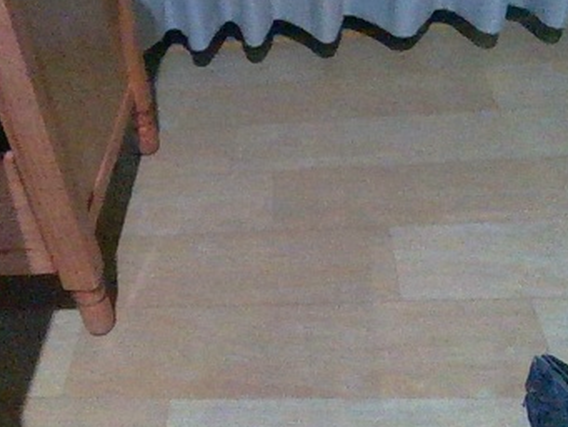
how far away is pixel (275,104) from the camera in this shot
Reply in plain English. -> Roughly 113.0 centimetres from the viewpoint.
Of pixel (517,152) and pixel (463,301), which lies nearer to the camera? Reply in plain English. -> Pixel (463,301) is in front.
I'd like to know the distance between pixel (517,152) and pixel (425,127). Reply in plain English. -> Looks like 13.6 centimetres.
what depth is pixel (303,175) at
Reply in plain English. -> It's about 96.9 centimetres away.
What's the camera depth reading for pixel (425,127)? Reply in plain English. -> About 104.4 centimetres from the camera.
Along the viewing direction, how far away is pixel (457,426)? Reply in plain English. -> Maybe 65.4 centimetres.
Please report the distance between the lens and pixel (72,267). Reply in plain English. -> Estimated at 63.7 centimetres.
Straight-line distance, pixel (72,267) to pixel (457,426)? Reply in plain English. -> Somewhere around 40.3 centimetres.
